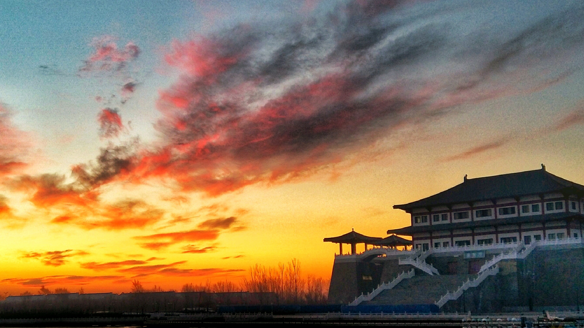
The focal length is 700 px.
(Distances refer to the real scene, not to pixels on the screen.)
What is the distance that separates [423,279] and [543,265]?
435 inches

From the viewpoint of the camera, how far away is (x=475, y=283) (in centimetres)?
6392

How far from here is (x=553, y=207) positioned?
71466 millimetres

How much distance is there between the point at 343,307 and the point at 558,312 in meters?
19.2

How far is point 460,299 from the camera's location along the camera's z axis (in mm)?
62960

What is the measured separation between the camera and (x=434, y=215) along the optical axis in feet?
266

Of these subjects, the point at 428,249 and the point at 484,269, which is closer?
the point at 484,269

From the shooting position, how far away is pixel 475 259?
242 ft

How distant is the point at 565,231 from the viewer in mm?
70447

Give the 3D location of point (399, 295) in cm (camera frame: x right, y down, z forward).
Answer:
(1014, 1241, 6637)

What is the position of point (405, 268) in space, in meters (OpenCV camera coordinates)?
(11.89, 11.04, 74.36)

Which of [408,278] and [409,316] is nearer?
[409,316]

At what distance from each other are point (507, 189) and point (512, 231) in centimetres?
457

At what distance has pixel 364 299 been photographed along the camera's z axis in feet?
222

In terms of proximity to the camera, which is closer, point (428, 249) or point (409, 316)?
point (409, 316)

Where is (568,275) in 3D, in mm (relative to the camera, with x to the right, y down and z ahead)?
(24558, 9995, 63678)

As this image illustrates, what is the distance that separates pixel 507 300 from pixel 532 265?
14.0ft

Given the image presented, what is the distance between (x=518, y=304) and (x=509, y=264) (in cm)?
367

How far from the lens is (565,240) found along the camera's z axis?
65074mm

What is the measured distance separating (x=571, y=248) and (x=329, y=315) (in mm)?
22627

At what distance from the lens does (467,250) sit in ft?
245
